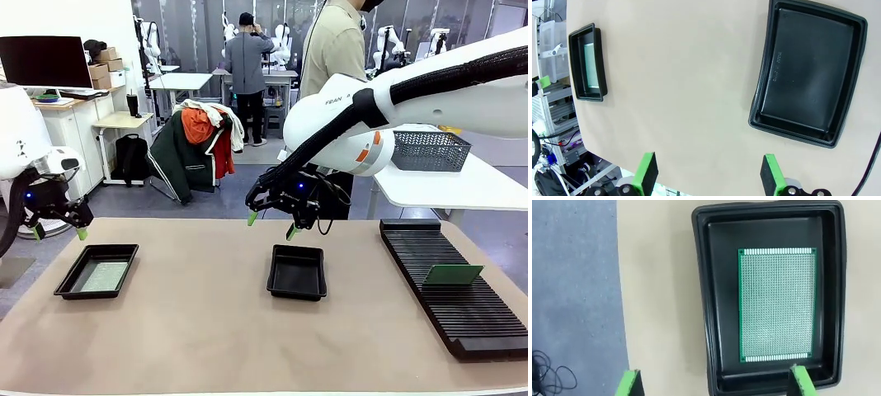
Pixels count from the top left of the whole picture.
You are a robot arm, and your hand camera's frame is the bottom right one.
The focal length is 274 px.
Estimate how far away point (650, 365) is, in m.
0.288
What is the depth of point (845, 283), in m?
0.237
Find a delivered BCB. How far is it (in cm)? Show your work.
Location: (778, 304)
Opposite edges: (739, 305), (815, 304)
Apparent size = √((815 - 739)² + (305 - 304)²) = 76 px
True size ≈ 8.0 cm
Depth = focal length × true size / apparent size = 274 × 8.0 / 76 = 28.8 cm
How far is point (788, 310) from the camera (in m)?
0.273
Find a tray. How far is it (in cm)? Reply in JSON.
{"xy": [706, 300], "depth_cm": 24.1}
